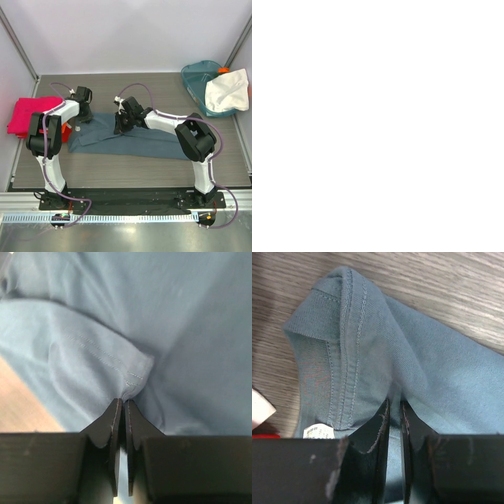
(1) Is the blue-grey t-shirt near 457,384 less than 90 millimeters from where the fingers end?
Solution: yes
